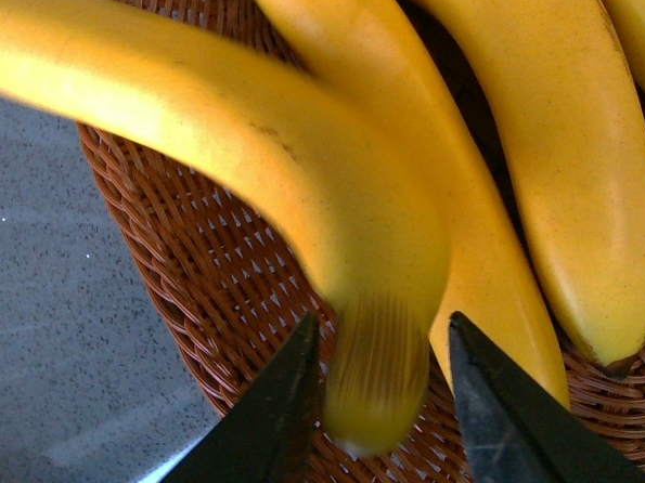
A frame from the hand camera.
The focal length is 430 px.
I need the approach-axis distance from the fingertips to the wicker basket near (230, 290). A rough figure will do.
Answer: To be level with the wicker basket near (230, 290), the gripper must still advance 5 centimetres.
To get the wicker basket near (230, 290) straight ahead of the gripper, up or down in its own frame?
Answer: In the gripper frame, the vertical direction toward the wicker basket near (230, 290) is down.
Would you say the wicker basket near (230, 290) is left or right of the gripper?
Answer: Compared with the jaws, the wicker basket near (230, 290) is off to the left.
